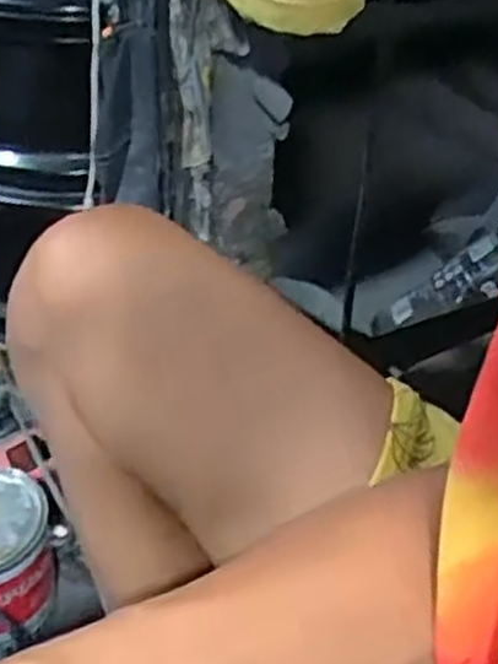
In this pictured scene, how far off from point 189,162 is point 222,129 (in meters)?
0.032

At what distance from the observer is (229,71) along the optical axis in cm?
53.1

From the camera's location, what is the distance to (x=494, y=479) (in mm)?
346

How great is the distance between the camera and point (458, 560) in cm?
37.1

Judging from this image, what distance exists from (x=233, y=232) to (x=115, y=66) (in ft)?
0.446

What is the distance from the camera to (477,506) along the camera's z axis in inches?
13.98

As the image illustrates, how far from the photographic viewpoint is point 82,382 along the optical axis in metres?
0.473

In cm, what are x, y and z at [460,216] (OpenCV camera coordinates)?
(26.2, -14.3, 111.4)

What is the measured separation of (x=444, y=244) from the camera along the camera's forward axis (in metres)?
1.082

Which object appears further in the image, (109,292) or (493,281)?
(493,281)

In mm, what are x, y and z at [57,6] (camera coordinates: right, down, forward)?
(-174, -293, 798)

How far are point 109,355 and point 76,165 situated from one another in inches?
19.54

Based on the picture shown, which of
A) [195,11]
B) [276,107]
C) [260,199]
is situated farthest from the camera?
[260,199]

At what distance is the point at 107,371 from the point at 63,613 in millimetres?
476

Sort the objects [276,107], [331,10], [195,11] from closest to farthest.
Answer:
[331,10]
[195,11]
[276,107]

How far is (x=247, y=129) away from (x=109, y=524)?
0.828 ft

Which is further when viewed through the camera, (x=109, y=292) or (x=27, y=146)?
(x=27, y=146)

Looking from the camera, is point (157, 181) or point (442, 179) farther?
point (442, 179)

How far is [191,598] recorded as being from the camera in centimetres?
39.6

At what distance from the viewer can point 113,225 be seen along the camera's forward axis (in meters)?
0.477

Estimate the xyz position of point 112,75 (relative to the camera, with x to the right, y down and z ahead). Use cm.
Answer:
(-8.8, -16.4, 57.0)

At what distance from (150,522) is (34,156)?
51.8cm

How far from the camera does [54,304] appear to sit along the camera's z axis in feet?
1.521
